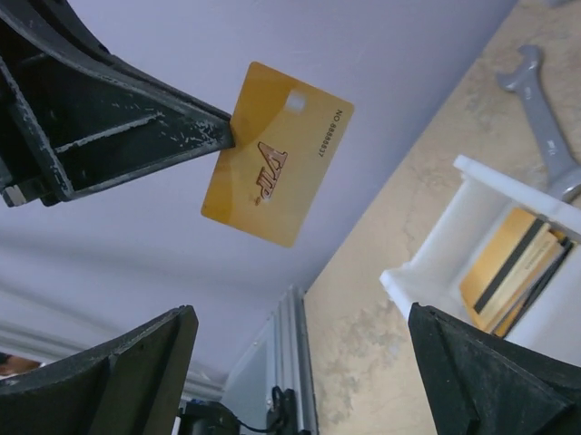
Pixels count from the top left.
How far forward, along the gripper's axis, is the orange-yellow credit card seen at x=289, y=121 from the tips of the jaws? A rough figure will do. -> Still 8 centimetres.
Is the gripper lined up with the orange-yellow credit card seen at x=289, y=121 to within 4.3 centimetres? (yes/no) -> yes
